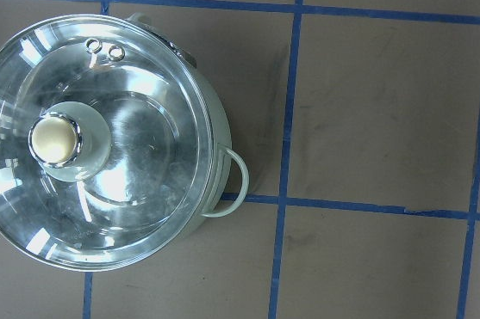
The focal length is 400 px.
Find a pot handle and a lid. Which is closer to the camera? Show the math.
Pot handle: at (237, 158), depth ≈ 38.8 cm
Lid: at (99, 145), depth ≈ 34.0 cm
Depths: 34.0 < 38.8
Closer to the camera: lid
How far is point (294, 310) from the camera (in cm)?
51.6
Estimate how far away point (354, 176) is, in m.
0.502
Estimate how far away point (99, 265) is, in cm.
38.2
